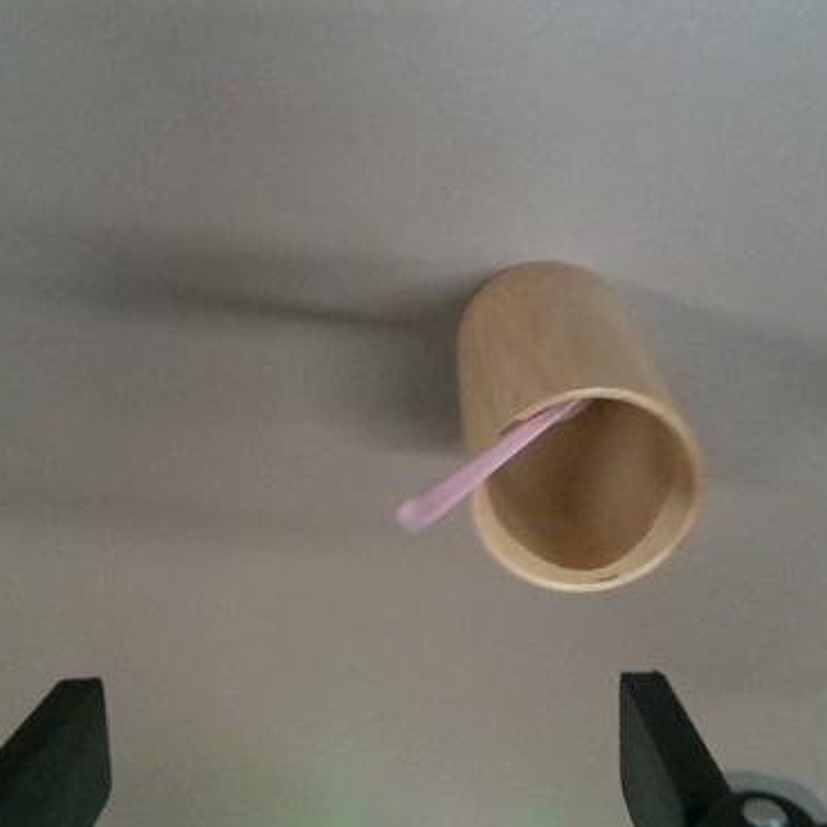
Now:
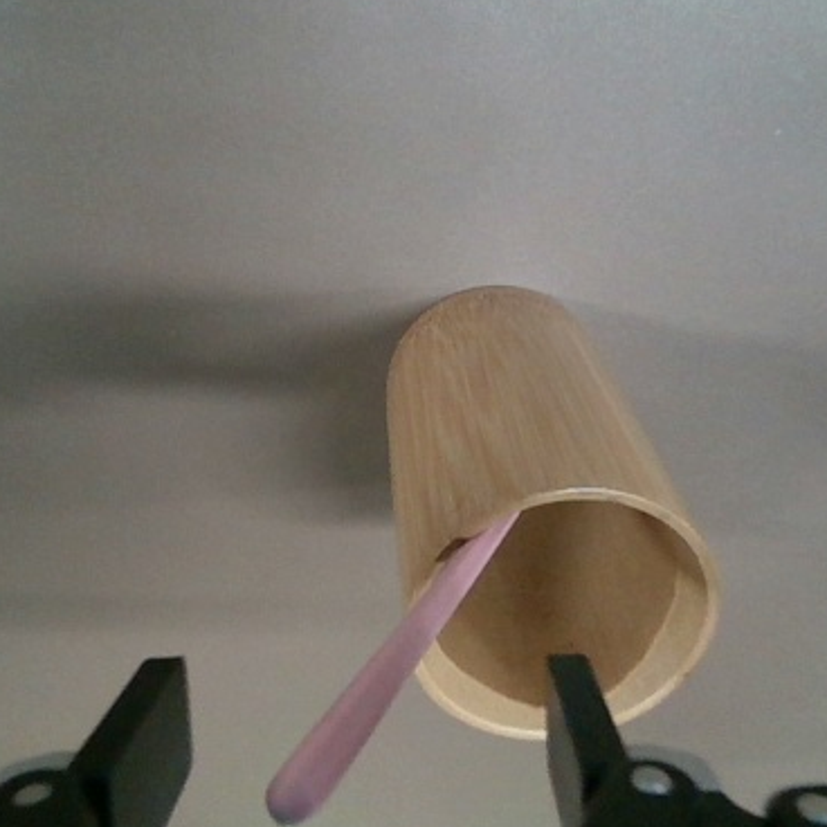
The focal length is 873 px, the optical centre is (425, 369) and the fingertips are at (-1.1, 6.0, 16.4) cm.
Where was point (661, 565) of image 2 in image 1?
[658, 458]
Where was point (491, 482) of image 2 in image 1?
[538, 381]
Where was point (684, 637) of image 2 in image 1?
[676, 517]
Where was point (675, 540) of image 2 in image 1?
[673, 438]
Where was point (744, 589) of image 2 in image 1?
[739, 534]
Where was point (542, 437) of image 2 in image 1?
[579, 357]
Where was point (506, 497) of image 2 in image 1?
[552, 392]
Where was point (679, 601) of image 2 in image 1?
[674, 492]
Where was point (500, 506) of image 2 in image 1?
[547, 398]
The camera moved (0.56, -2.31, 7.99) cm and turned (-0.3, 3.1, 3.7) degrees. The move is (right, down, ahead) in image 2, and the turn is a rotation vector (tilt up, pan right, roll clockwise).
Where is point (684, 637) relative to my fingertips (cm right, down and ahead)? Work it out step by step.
Match in image 1: (676, 517)
Lens distortion: small
Corrected for the turn = (676, 517) rotated by (0.3, -3.1, -3.7) degrees = (634, 496)
Shift in y = 496 - 637 = -141 px
Pixels from centre = 496 - 369 = 127 px
Depth = (focal length * move down - pixels from centre * move ahead) / shift = (873 * (-2.31) - 127 * 7.99) / (-141) = (-2016.63 - 1014.73) / (-141) = -3031.36 / (-141) = 21.5 cm
Right of the camera = (x - centre x) * depth / focal length = (684 - 425) * 21.5 / 873 = 6.4 cm
Down from the camera = (y - centre y) * depth / focal length = (637 - 369) * 21.5 / 873 = 6.6 cm
Offset = (right, down, depth) - fingertips = (6.4, 6.6, 21.5) - (-1.1, 6.0, 16.4) = (7.5, 0.6, 5.1) cm
Between the fingers? no
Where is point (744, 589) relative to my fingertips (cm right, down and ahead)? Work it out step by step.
Match in image 1: (739, 534)
Lens distortion: small
Corrected for the turn = (739, 534) rotated by (0.3, -3.1, -3.7) degrees = (696, 508)
Shift in y = 508 - 589 = -81 px
Pixels from centre = 508 - 369 = 139 px
Depth = (focal length * move down - pixels from centre * move ahead) / shift = (873 * (-2.31) - 139 * 7.99) / (-81) = (-2016.63 - 1110.61) / (-81) = -3127.24 / (-81) = 38.6 cm
Right of the camera = (x - centre x) * depth / focal length = (744 - 425) * 38.6 / 873 = 14.1 cm
Down from the camera = (y - centre y) * depth / focal length = (589 - 369) * 38.6 / 873 = 9.7 cm
Offset = (right, down, depth) - fingertips = (14.1, 9.7, 38.6) - (-1.1, 6.0, 16.4) = (15.2, 3.7, 22.2) cm
Between the fingers? no
